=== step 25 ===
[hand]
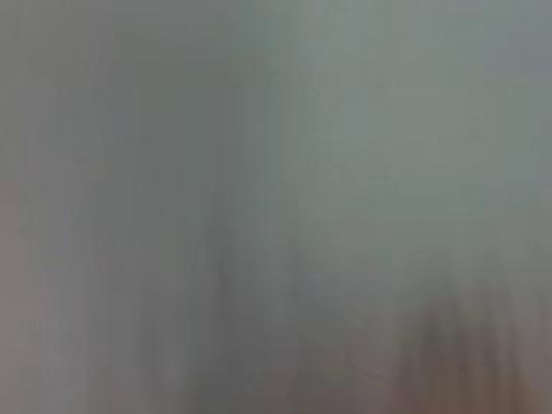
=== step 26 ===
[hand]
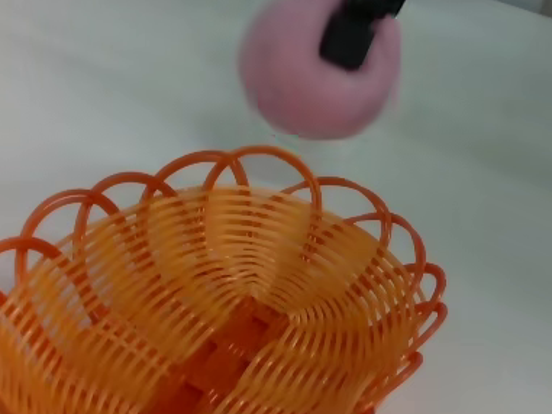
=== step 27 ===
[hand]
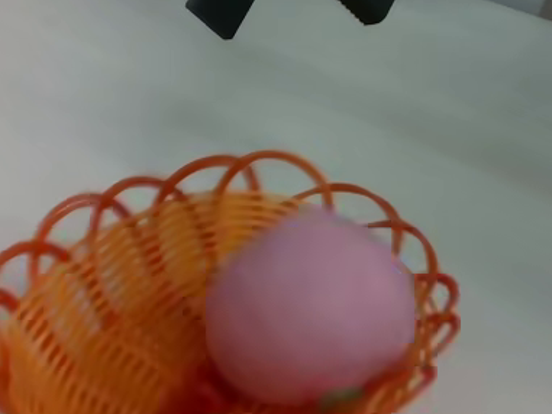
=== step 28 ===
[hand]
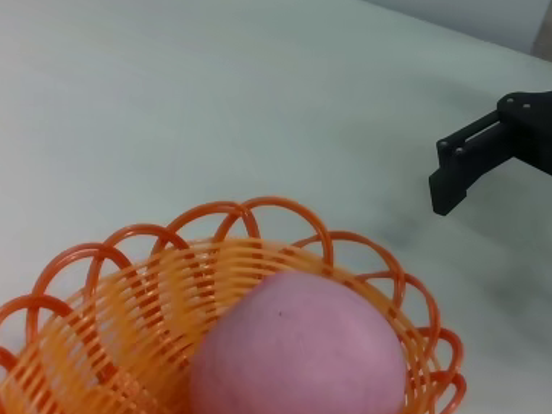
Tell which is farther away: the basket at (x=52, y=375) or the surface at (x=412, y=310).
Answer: surface at (x=412, y=310)
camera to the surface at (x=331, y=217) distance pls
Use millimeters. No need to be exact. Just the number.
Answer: 411
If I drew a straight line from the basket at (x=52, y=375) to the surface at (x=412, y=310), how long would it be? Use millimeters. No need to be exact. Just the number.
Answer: 158
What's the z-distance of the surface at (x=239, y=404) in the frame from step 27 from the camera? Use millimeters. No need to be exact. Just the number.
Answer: 262
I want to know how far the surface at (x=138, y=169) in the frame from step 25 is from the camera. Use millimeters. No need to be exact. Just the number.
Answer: 191
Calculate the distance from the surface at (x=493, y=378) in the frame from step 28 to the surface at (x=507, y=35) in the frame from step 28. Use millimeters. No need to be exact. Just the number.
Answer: 479
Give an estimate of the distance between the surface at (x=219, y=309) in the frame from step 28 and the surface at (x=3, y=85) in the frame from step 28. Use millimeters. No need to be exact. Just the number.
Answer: 223
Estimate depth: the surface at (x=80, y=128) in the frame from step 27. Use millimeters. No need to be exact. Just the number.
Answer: 399
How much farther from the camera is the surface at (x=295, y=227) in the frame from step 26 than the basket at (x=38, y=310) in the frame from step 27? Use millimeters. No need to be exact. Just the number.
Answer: 71
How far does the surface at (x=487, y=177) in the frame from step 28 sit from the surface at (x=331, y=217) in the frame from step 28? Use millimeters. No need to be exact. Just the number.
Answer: 125
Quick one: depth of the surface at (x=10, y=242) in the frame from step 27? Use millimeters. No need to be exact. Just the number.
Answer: 317
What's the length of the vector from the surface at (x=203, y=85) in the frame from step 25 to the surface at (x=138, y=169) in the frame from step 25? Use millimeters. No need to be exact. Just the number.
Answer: 31
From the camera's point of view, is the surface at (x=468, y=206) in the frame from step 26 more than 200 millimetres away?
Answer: Yes.
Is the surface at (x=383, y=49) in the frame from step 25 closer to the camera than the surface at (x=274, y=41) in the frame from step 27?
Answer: Yes.
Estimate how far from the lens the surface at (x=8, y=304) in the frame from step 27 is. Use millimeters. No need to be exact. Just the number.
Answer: 243
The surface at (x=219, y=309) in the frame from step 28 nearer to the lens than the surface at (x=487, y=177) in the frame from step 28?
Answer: Yes.
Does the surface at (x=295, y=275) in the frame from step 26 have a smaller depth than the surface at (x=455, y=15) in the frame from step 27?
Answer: Yes.
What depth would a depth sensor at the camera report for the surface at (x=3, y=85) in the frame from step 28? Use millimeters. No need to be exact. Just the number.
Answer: 460
